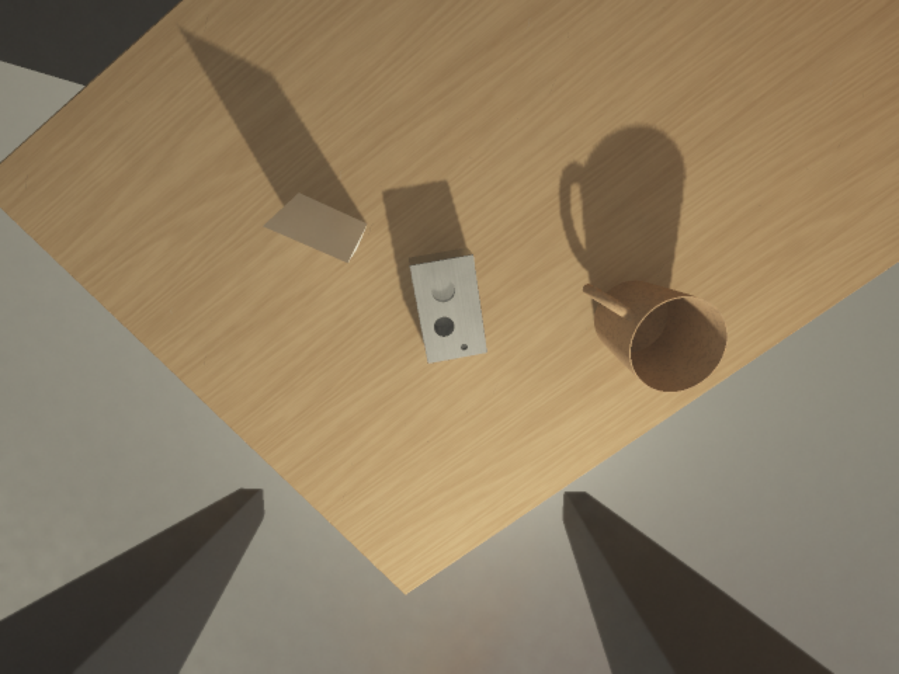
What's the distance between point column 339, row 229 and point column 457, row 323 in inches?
5.2
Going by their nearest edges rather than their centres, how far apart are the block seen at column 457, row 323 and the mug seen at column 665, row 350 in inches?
3.7
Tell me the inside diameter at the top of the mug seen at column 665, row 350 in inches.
3.4
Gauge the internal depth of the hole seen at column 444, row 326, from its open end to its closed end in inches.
1.2
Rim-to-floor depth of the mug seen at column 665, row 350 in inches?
3.5
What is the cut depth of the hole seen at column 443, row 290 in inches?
0.3
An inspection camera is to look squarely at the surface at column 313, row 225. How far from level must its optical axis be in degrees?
14
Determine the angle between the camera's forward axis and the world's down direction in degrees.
18
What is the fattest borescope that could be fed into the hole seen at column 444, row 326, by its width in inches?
0.8
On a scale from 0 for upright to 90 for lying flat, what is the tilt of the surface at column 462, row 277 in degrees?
90
